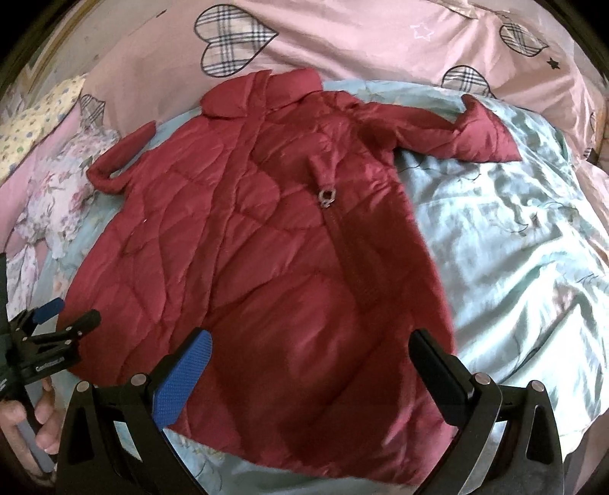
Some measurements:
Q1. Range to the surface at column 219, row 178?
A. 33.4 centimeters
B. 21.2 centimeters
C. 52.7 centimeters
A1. A

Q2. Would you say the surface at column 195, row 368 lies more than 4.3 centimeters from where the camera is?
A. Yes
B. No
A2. A

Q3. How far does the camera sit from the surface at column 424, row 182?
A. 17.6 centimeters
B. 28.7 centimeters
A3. B

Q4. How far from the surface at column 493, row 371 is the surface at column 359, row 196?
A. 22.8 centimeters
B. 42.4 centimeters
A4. A

